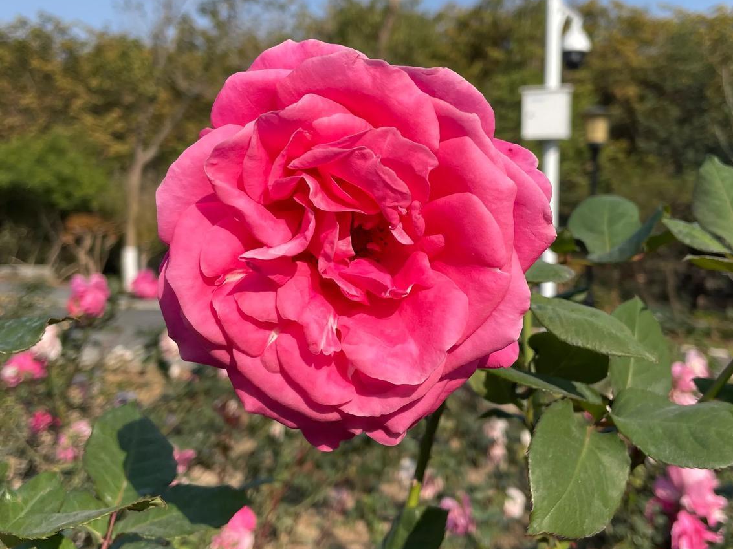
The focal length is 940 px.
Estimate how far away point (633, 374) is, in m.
0.31
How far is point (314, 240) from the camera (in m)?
0.27
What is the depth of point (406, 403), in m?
0.27
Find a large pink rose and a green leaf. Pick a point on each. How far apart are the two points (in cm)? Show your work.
Large pink rose: at (350, 238), depth ≈ 27.6 cm
Green leaf: at (686, 430), depth ≈ 27.7 cm
Gap in the image plane ≈ 11.4 cm
Depth gap = 27.7 - 27.6 = 0.1 cm
Total distance = √(gap in the image plane² + depth gap²) = √(11.4² + 0.1²) = 11.4 cm
